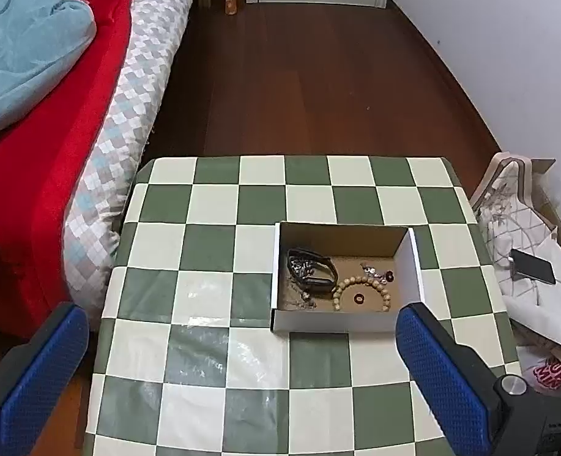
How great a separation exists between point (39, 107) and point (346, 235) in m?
0.637

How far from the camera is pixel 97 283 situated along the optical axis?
51.5 cm

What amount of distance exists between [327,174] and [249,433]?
410 mm

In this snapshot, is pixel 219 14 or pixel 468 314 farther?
pixel 219 14

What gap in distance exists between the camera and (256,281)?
49.4 centimetres

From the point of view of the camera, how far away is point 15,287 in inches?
20.00

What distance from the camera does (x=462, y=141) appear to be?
1.369 m

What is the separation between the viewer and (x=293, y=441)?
1.229 ft

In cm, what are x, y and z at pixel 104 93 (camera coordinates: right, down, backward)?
(-35.8, -27.2, -67.2)

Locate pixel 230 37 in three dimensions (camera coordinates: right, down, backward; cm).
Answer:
(-24.7, -99.6, -177.1)

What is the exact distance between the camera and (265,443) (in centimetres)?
37.2

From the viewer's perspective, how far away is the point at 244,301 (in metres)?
0.475

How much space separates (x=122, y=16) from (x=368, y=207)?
0.866 m

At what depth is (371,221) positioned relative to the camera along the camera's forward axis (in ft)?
1.832

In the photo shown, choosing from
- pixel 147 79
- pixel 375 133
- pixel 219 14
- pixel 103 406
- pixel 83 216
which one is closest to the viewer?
pixel 103 406

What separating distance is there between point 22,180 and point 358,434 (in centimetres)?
61.1

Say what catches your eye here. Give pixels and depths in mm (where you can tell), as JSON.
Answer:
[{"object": "green-and-white checkered table", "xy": [237, 391], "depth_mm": 407}, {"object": "phone", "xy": [534, 265], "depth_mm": 789}, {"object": "bed", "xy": [5, 122], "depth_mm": 550}, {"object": "open cardboard box", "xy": [412, 272], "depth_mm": 445}, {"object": "wooden bead bracelet", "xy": [359, 293]}]

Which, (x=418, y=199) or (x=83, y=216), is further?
(x=418, y=199)
